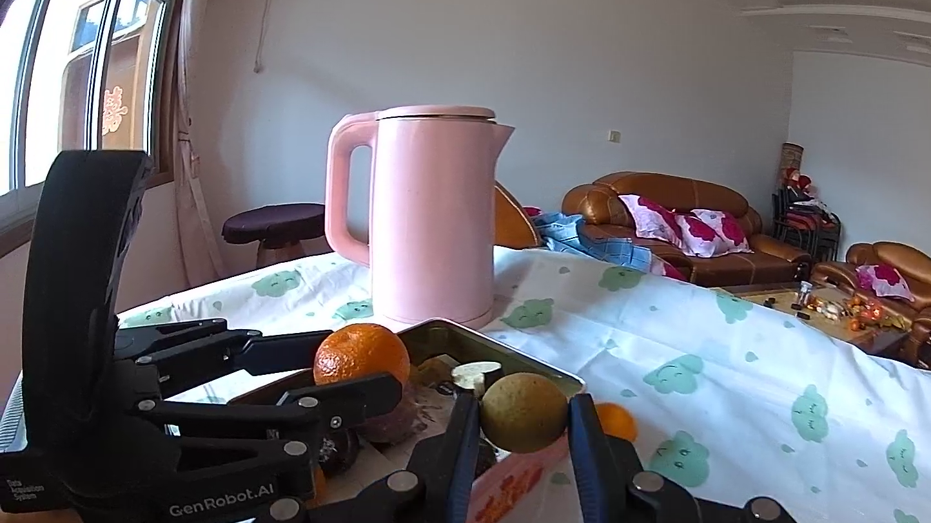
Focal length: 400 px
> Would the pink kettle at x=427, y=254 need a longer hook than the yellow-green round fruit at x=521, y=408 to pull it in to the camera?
yes
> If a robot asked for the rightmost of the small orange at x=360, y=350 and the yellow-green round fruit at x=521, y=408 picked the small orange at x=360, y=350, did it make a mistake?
yes
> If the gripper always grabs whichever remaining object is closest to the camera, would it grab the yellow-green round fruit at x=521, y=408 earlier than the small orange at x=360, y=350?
yes
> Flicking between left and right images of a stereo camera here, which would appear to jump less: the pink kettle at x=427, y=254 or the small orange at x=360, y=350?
the pink kettle
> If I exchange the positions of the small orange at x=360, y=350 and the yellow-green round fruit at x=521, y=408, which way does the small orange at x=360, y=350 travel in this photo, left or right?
right
